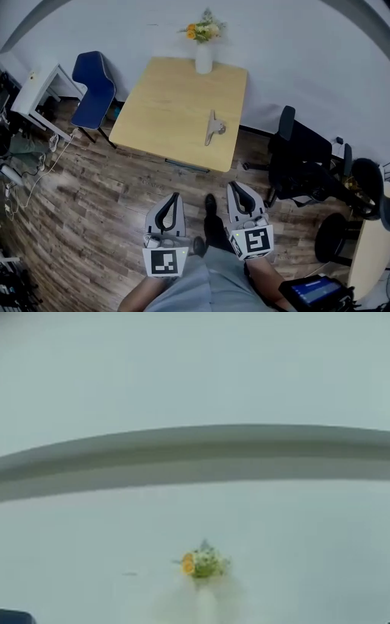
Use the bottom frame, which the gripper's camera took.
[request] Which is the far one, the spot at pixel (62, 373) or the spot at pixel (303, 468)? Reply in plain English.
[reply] The spot at pixel (62, 373) is deeper.
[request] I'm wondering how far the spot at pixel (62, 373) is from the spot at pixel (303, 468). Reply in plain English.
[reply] My estimate is 119.2cm.
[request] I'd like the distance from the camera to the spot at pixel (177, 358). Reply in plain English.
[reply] Around 97.2cm.
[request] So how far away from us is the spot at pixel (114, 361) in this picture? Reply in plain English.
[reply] Maybe 103.1cm.
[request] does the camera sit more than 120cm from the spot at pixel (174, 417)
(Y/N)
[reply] N
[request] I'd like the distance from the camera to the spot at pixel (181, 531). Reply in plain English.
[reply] Maybe 91.7cm.
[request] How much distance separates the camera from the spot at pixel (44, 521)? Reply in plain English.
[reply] That's 104.1cm.
